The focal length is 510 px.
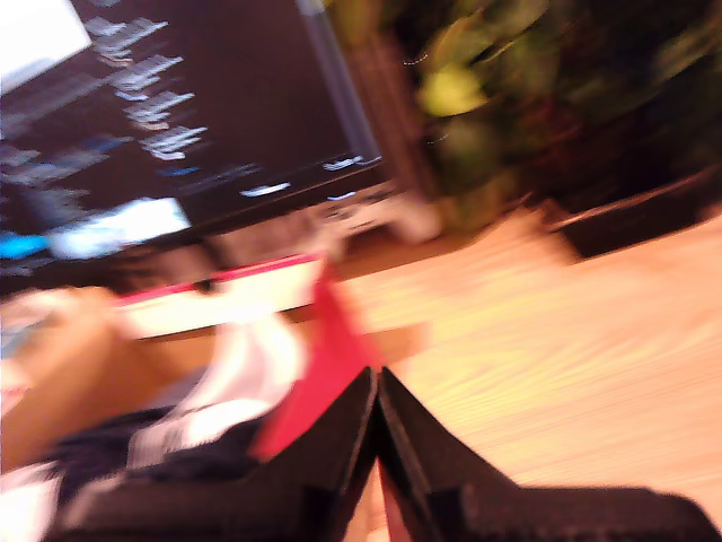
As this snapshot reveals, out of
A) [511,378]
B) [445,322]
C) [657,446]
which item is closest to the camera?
[657,446]

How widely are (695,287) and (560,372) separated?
0.378 feet

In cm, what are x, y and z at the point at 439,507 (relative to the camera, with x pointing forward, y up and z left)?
(6.6, -3.0, -0.9)

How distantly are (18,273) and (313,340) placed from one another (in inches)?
17.54

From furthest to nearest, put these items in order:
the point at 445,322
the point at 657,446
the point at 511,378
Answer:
the point at 445,322 → the point at 511,378 → the point at 657,446

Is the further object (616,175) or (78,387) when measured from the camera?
(616,175)

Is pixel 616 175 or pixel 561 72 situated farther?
pixel 616 175

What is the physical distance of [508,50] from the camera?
374 mm

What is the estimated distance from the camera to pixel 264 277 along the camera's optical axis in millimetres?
370

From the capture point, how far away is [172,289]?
40.6 centimetres

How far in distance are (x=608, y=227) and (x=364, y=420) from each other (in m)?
0.371

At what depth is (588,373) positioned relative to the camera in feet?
1.069

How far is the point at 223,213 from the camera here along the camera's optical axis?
0.498 m

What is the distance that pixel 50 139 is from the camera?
49.8 centimetres

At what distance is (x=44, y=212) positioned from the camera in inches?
21.24

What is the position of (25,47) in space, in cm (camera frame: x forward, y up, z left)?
(46.0, 20.0, 30.7)

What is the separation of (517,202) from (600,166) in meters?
0.105

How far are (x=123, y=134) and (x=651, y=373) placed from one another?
0.472 metres

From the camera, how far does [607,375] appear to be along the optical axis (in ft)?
1.048

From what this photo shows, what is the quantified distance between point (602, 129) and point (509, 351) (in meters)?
0.227

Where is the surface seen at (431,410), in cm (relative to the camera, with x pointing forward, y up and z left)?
(35.2, -9.6, -4.4)

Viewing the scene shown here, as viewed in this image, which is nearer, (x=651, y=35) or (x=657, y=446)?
(x=657, y=446)

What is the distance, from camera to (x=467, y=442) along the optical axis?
0.318 meters
